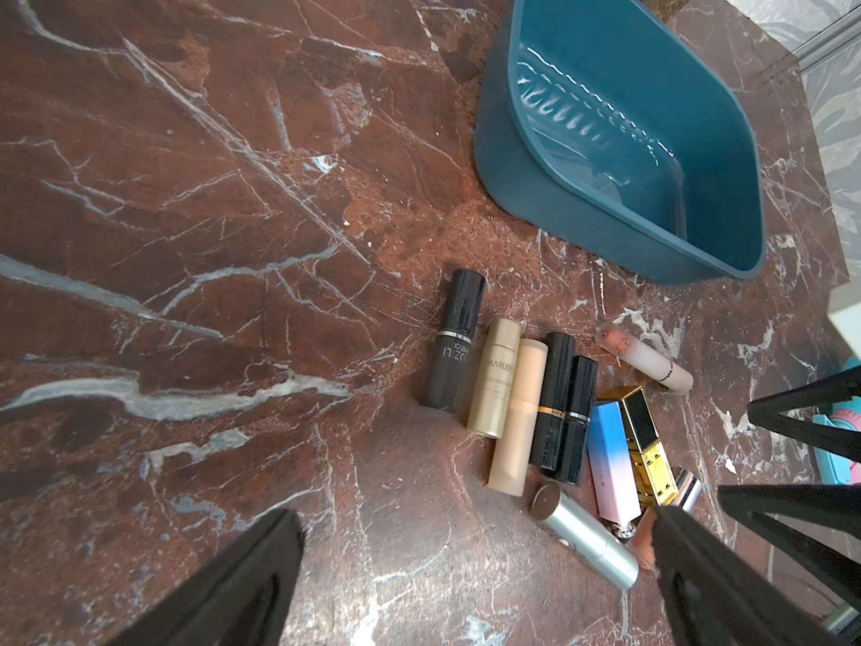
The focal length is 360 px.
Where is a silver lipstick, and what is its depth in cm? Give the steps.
Pixel: (581, 531)
Edges: (535, 492), (636, 581)
Apparent size = √((636 − 535)² + (581 − 492)²) = 135 px
Actual size ≈ 8.0 cm
Depth = focal length × actual size / apparent size = 360 × 8.0 / 135 = 21.3 cm
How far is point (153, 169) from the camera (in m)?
0.161
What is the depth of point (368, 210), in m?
0.205
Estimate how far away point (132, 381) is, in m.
0.145
